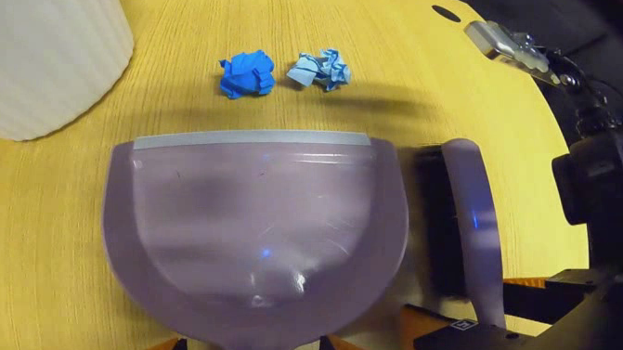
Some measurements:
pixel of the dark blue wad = (247, 74)
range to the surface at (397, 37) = 320 mm.
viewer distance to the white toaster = Not in view.
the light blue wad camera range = 255 mm.
